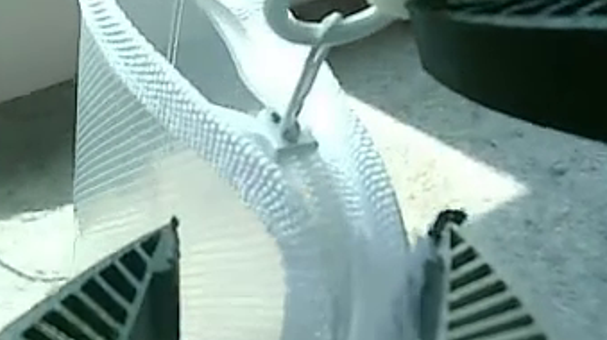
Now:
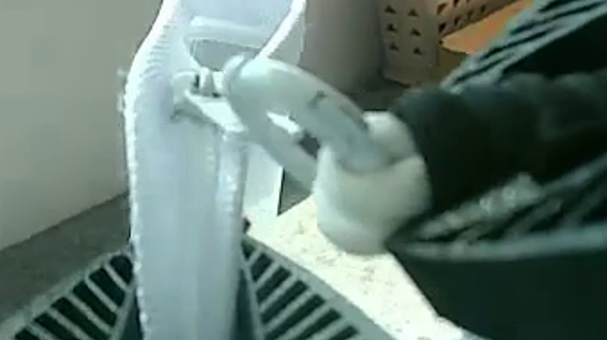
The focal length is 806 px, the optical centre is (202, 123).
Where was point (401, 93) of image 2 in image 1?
hidden
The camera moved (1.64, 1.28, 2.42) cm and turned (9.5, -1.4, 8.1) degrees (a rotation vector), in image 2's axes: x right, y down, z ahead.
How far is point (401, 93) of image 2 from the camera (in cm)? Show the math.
In image 1: hidden, so can't triangulate
Depth ≈ 68.9 cm
